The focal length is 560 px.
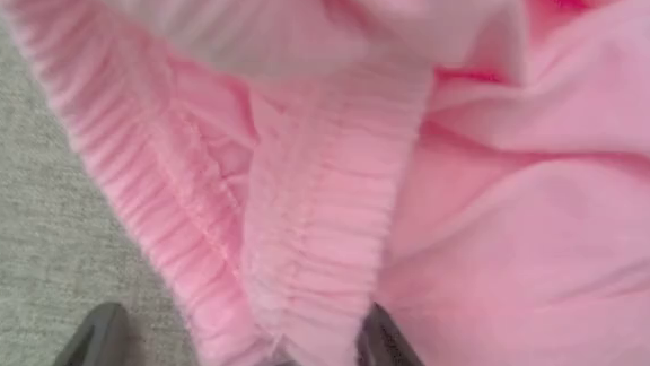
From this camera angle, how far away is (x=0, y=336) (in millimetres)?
92

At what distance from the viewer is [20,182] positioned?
0.11 metres

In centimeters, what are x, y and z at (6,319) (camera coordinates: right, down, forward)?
(-5.8, 2.5, 9.4)

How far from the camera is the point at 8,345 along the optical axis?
3.61 inches

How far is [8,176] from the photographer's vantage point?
0.363 ft

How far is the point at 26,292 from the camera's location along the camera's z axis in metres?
0.10

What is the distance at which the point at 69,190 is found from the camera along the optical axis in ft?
0.37

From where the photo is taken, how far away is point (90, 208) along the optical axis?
0.364 feet

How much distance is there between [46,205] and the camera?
0.11 m

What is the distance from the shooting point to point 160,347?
0.10m
